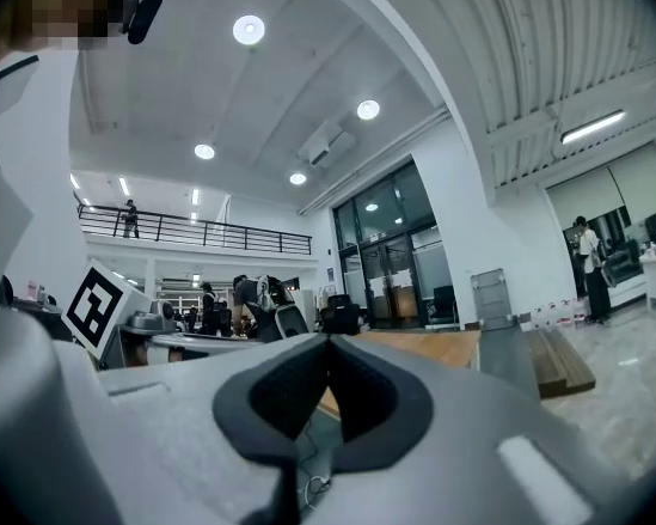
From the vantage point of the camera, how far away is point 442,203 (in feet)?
11.884

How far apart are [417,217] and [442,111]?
277.7 cm

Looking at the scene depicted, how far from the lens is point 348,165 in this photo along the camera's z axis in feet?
17.954

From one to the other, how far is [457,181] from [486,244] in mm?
1562

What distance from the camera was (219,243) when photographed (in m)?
5.213

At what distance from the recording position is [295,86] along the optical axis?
3.355 m

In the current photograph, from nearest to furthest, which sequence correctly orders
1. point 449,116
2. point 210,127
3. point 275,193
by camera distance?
1. point 449,116
2. point 210,127
3. point 275,193

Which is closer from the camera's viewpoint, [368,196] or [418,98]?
[418,98]

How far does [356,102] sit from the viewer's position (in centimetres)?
385.6

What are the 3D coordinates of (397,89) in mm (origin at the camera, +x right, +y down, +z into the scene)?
(1910, -4686, 3466)

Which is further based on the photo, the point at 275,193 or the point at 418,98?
the point at 275,193

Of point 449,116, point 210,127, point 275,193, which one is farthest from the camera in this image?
point 275,193

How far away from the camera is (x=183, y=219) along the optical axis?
4.510 metres

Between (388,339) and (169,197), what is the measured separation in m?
8.616

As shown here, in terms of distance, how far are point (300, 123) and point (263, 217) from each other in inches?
137.30

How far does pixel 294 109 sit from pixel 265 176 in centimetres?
293.2

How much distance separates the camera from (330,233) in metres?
6.573

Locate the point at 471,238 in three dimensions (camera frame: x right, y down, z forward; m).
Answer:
(3.013, -0.447, 3.181)

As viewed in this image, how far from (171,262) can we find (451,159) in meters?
7.744

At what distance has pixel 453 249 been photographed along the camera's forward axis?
347.8 centimetres

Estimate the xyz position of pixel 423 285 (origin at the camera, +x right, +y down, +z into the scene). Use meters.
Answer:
(2.473, 0.621, 4.375)

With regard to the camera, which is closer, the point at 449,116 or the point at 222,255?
the point at 449,116

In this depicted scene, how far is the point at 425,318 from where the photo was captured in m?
4.260
